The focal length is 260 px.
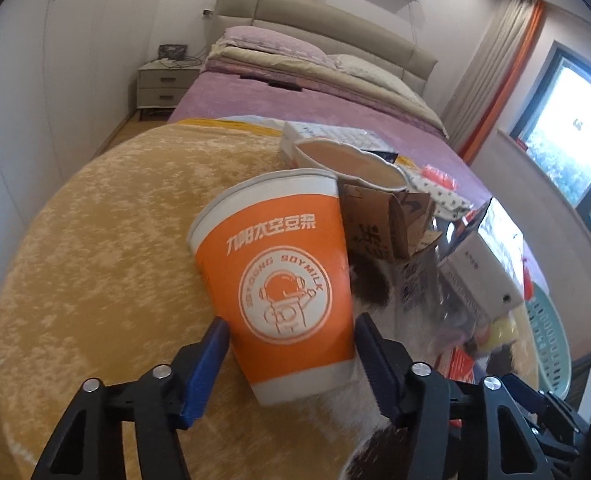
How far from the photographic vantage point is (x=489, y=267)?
0.119 metres

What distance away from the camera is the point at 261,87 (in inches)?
41.88

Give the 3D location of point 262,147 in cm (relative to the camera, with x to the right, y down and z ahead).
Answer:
(-3.5, -10.0, 26.4)

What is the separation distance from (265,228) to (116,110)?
1.900 m

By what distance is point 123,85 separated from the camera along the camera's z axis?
1.243m

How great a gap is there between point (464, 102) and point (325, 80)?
1.655 m

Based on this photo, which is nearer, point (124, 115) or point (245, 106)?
point (245, 106)

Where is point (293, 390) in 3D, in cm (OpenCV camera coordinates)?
(-0.1, 6.7, 10.2)

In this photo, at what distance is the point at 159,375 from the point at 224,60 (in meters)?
1.470

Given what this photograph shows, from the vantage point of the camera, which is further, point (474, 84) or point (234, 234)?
point (474, 84)

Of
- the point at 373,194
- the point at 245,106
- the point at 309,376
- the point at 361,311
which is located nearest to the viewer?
the point at 309,376

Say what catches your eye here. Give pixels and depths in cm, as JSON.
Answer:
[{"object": "plush tan blanket", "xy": [104, 251], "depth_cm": 14.1}]

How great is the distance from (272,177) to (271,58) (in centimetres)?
142.2

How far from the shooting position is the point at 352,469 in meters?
0.104

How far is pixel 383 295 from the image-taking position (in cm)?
19.0

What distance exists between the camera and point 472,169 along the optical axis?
6.411ft

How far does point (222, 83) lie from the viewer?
100.2 cm

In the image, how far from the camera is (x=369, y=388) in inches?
5.57
